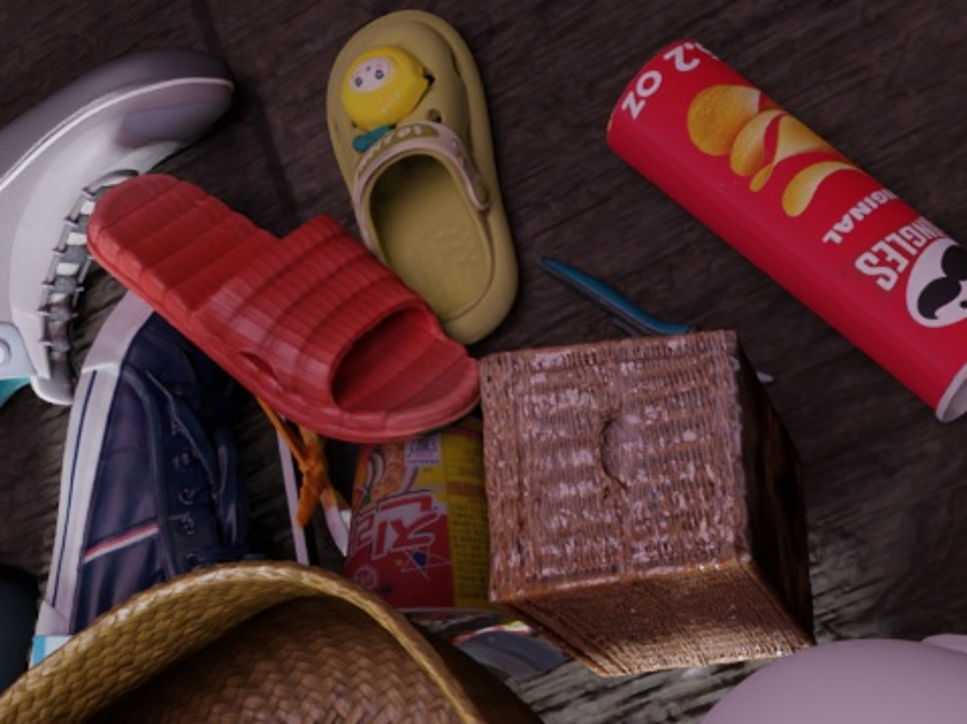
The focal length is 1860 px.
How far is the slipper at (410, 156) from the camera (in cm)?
99.9
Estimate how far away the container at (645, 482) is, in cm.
86.4
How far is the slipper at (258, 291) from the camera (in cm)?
97.7
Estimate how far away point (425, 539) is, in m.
0.93
